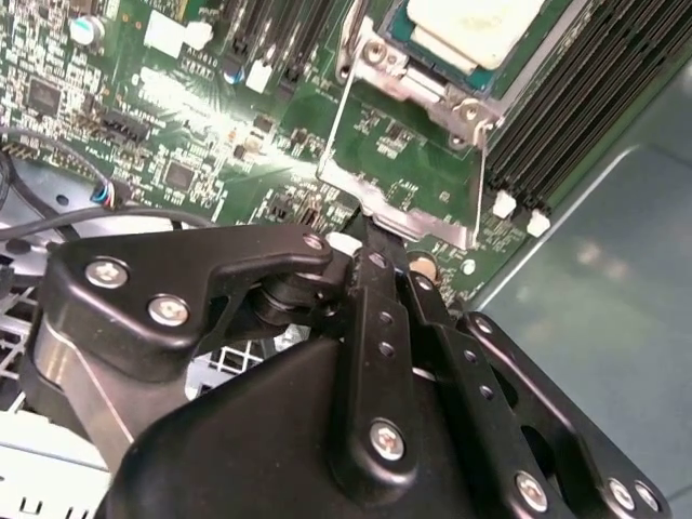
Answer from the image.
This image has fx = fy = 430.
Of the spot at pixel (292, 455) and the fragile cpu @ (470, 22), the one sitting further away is the fragile cpu @ (470, 22).
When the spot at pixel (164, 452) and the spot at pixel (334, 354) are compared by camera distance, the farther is the spot at pixel (334, 354).
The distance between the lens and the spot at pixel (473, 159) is 7.5 inches.
